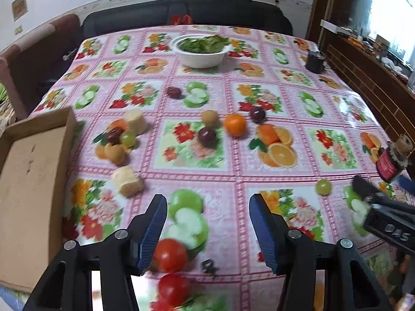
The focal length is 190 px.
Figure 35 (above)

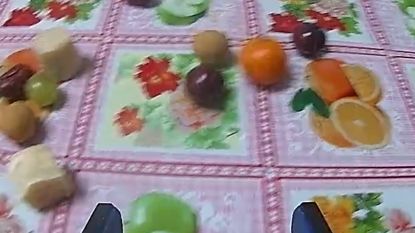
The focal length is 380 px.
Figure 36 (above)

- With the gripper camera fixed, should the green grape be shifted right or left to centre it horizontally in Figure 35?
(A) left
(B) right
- (B)
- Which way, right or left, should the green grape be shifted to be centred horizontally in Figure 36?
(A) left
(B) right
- (B)
